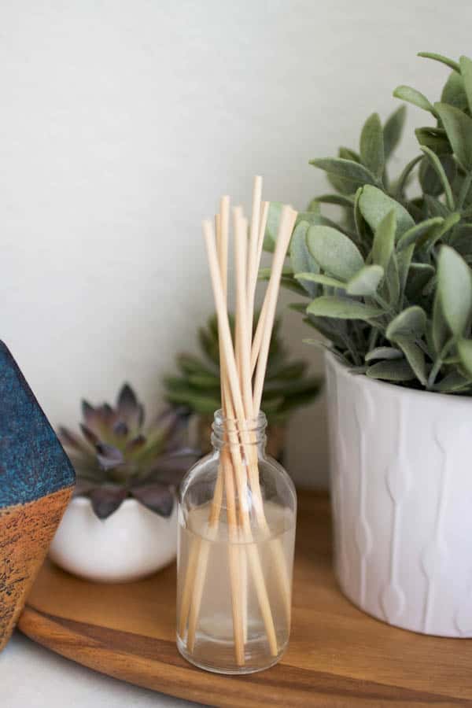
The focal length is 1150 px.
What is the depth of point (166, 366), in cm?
69.3
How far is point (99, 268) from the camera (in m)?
0.67
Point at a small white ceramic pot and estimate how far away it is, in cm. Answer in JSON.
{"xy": [114, 542], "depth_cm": 57.9}
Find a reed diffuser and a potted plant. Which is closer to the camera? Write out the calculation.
Reed diffuser: at (240, 476), depth ≈ 50.7 cm
Potted plant: at (122, 491), depth ≈ 58.5 cm
Depths: 50.7 < 58.5
Answer: reed diffuser
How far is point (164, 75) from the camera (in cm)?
63.6
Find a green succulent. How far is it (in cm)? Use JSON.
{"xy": [206, 377], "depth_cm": 65.0}
